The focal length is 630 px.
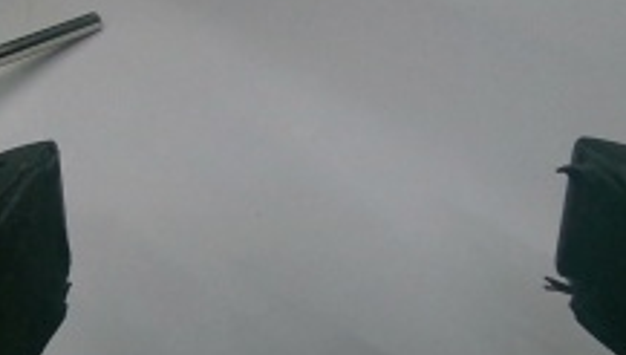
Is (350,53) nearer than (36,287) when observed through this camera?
No

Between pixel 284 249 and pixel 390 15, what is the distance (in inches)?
3.87

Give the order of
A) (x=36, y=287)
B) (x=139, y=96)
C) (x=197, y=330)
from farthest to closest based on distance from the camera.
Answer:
(x=139, y=96)
(x=197, y=330)
(x=36, y=287)

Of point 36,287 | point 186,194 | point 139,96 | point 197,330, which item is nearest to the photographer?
point 36,287

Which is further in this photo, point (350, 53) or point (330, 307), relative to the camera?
point (350, 53)

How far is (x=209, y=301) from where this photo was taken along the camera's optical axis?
5.51 inches

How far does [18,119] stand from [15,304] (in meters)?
0.11

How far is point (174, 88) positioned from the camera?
183 mm

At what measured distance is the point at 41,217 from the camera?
82 millimetres

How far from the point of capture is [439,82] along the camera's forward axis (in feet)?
0.62

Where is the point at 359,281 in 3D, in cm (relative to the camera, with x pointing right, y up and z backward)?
(1.0, -2.3, -14.6)

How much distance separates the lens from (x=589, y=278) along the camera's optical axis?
91mm

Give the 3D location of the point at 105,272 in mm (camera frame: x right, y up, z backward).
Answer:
(-48, -22, -142)

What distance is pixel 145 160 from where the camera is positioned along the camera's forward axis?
164 mm

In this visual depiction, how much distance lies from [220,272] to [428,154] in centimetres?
6.4

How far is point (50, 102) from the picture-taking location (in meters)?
0.18

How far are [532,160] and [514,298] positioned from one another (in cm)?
4.3

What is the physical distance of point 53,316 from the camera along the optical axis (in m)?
0.09

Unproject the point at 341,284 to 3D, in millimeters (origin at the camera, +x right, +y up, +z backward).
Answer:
(6, -24, -145)

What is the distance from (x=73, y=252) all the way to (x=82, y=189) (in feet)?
0.06

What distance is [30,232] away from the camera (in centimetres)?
7.9

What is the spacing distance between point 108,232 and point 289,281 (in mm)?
46

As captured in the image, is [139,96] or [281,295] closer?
[281,295]
